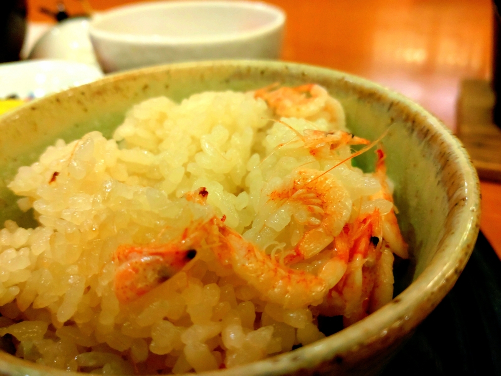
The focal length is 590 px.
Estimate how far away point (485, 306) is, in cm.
14.5
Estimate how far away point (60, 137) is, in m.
0.163
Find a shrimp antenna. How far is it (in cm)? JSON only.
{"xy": [352, 155], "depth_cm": 13.8}
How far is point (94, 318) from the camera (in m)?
0.119
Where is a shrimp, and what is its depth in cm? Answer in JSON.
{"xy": [390, 216], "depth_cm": 13.4}
